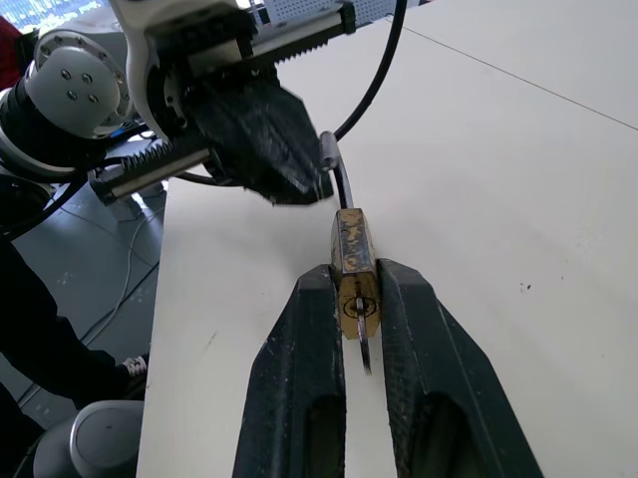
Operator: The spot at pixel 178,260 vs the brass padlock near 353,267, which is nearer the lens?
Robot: The brass padlock near 353,267 is closer to the camera.
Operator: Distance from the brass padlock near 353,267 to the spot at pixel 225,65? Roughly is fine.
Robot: I'd say 0.09m.
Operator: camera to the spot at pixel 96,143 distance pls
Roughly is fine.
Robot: 0.24m, roughly.
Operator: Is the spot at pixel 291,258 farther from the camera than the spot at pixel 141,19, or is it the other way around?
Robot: The spot at pixel 291,258.
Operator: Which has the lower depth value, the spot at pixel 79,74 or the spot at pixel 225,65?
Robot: It looks like the spot at pixel 225,65 is nearer.
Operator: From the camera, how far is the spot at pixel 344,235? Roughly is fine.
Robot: It's about 0.10m away.
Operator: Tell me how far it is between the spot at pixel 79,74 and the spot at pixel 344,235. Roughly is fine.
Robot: It comes to 0.19m.
